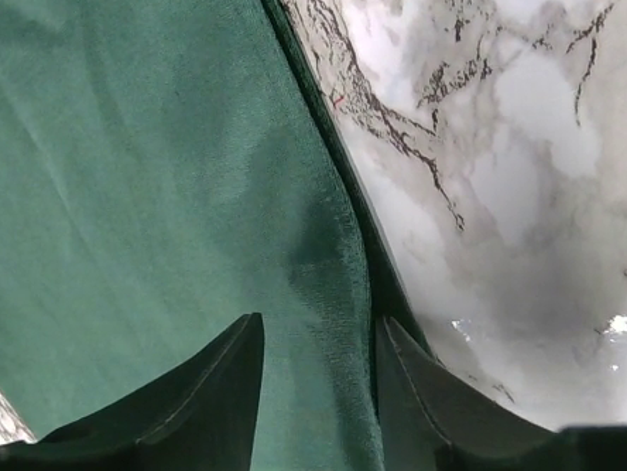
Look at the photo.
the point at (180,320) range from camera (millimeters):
201
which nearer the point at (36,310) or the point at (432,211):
point at (432,211)
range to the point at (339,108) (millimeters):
135
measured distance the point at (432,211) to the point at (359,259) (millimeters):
25
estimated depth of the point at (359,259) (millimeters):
147
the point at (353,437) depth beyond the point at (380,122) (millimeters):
47
